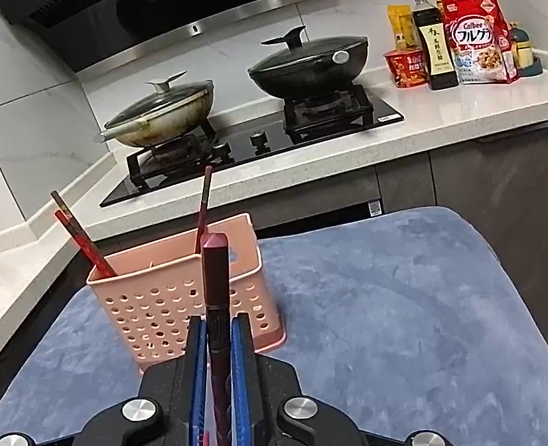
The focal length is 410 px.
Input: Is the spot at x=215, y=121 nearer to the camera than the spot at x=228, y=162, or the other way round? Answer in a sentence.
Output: Comparing the spot at x=228, y=162 with the spot at x=215, y=121, the nearer to the camera is the spot at x=228, y=162.
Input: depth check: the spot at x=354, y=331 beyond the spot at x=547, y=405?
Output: yes
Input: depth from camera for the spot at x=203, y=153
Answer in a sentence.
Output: From the lens, the spot at x=203, y=153 is about 42 inches away.
